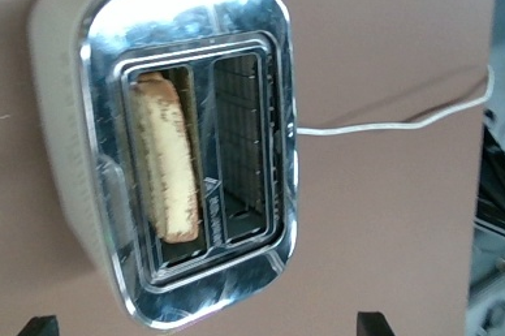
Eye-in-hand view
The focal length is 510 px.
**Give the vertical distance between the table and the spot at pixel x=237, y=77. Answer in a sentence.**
Measured up from the table, the spot at pixel x=237, y=77 is at 0.154 m.

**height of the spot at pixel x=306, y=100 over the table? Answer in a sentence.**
The spot at pixel x=306, y=100 is 0.000 m above the table.

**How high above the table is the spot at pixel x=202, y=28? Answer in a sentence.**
Relative to the table, the height of the spot at pixel x=202, y=28 is 0.182 m.

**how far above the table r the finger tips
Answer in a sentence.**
To bring its tips level with the table, the hand must descend 0.341 m.

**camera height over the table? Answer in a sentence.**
The lens's height over the table is 0.466 m.

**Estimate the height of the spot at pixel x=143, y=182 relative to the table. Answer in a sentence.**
The spot at pixel x=143, y=182 is 0.178 m above the table.

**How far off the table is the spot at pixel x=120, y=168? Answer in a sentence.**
Measured up from the table, the spot at pixel x=120, y=168 is at 0.177 m.

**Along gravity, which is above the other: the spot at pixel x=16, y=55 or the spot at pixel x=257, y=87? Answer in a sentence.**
The one that's higher is the spot at pixel x=257, y=87.

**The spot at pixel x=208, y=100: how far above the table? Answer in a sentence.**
The spot at pixel x=208, y=100 is 0.179 m above the table.

